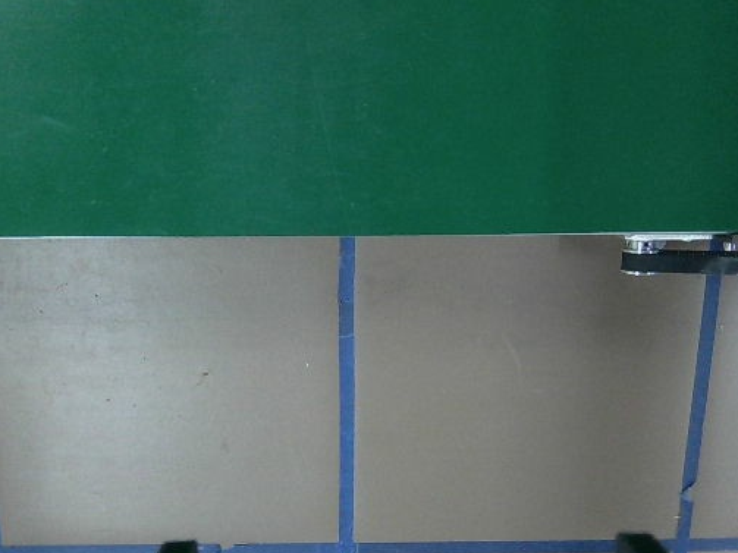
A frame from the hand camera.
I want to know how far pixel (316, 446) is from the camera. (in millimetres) 458 mm
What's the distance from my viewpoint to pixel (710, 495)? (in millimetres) 473 mm
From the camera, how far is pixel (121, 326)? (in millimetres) 438 mm
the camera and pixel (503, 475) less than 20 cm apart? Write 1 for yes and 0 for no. 0
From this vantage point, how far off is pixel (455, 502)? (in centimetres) 46.8 cm
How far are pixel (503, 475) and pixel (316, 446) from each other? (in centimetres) 13.1 cm
